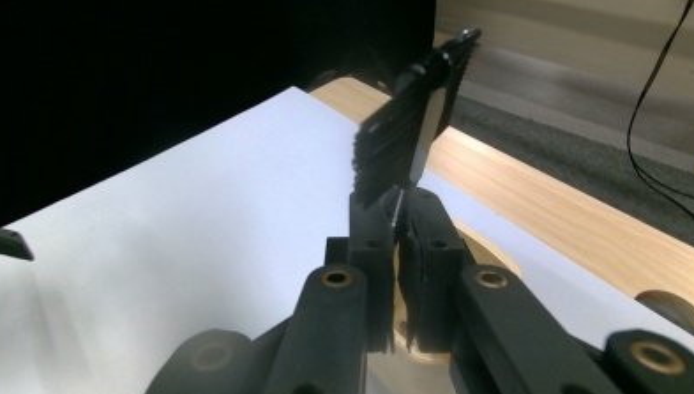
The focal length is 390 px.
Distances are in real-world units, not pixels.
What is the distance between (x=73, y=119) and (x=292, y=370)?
956 mm

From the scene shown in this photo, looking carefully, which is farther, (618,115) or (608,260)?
(618,115)

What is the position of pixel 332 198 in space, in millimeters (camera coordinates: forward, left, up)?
(426, 15, -2)

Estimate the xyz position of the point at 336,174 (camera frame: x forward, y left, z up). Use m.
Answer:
(0.453, 0.012, 0.027)

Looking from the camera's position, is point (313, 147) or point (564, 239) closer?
point (564, 239)

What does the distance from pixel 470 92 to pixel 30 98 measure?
61.64 inches

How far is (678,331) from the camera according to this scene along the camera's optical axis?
0.896ft

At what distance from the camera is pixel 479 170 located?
45.0cm

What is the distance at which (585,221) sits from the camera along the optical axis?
1.236 feet

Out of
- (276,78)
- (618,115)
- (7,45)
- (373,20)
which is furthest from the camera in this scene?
(618,115)

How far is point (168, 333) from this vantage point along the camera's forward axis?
33.9 cm

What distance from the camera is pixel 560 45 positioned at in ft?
4.25

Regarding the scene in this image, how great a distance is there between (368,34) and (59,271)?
1.02 meters

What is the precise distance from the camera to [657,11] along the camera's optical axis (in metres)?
1.03

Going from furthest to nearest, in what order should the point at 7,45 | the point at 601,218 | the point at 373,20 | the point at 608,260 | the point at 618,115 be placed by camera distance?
1. the point at 618,115
2. the point at 373,20
3. the point at 7,45
4. the point at 601,218
5. the point at 608,260

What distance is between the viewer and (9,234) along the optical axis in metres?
0.29

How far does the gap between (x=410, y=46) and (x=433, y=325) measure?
4.349 ft

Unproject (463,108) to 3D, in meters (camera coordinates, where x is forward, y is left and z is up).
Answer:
(1.656, -0.510, 0.386)

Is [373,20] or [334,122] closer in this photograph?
[334,122]

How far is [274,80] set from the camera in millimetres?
1047

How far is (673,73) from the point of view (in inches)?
42.88

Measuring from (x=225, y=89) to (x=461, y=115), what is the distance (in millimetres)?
1037

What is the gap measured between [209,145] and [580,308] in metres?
0.47
